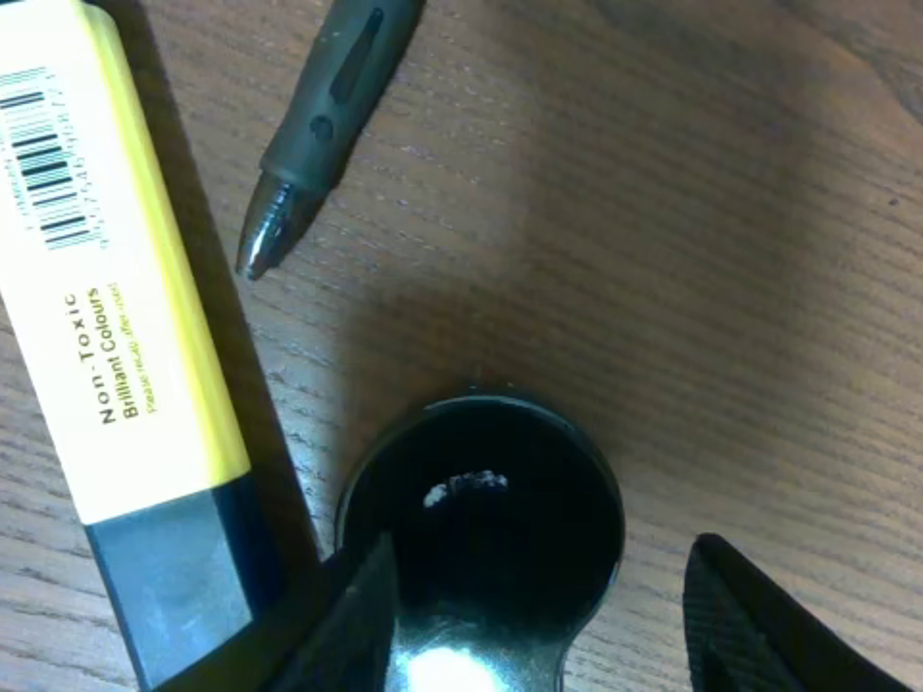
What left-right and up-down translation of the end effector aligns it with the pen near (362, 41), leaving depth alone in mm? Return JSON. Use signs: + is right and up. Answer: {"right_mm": -27, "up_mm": 72}
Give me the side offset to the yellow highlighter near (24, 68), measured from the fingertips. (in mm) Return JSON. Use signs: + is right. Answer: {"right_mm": -71}
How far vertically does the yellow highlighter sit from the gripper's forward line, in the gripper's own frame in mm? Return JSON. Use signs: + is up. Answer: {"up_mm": 69}
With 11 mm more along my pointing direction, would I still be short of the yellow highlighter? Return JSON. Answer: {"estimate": true}
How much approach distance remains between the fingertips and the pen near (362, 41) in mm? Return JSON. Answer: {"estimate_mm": 40}
